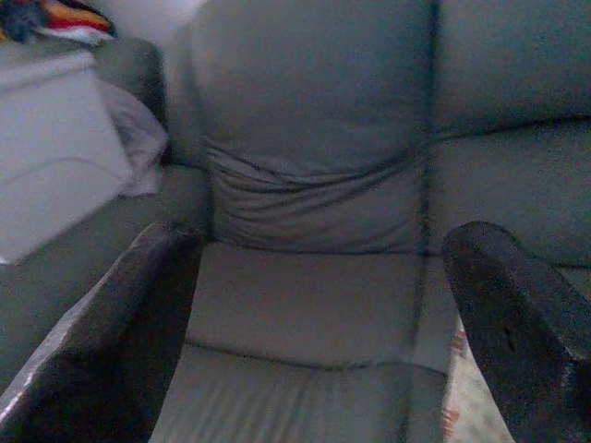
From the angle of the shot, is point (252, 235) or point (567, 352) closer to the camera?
point (567, 352)

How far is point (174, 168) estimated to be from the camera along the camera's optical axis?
3.181ft

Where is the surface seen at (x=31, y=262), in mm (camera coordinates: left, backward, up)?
(492, -689, -76)

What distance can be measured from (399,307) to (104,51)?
1007mm

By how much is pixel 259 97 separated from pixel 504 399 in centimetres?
77.4

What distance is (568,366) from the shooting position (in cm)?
5.6

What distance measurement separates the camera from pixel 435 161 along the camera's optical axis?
0.756 m

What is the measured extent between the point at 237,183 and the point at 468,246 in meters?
0.800

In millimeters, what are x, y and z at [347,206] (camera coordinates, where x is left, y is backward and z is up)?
(-103, -789, 31)

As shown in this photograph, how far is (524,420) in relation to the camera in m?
0.068

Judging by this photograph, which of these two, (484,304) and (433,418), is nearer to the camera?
(484,304)

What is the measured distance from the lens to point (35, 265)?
684 millimetres

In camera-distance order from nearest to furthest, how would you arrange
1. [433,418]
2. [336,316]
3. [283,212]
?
[433,418] → [336,316] → [283,212]

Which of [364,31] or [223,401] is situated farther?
[364,31]

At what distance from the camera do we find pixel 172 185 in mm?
914

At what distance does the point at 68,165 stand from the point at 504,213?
0.861 metres

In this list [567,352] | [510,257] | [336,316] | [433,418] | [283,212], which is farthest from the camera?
[283,212]

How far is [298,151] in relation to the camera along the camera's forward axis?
78.6 cm

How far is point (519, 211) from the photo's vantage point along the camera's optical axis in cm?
67.3

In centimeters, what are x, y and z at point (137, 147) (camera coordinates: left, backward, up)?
(40.0, -92.9, 18.4)

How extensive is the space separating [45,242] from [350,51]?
69.1 cm

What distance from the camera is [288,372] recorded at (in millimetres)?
556

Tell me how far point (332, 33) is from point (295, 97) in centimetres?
13.5
